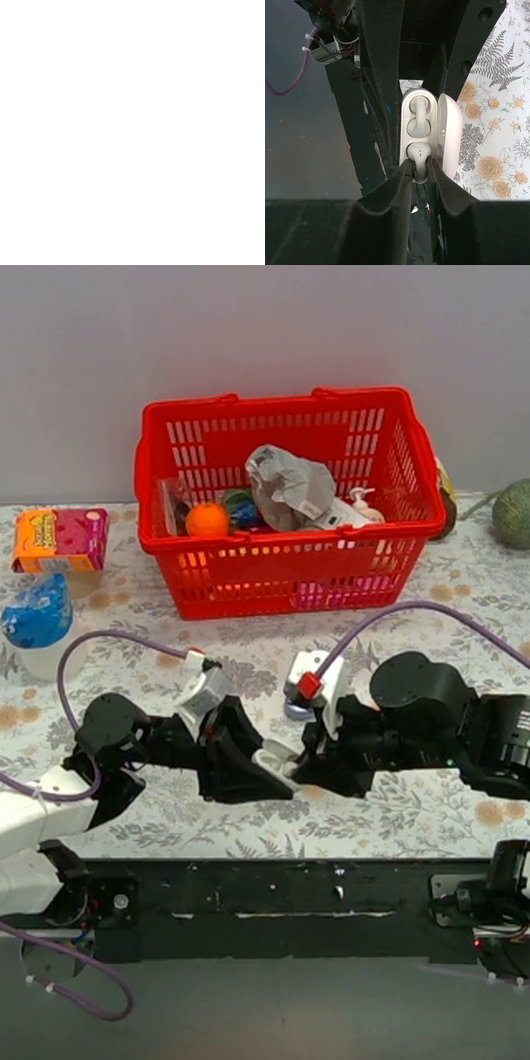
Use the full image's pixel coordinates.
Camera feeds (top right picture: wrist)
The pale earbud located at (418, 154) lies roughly 0.9 cm from the fingertips.
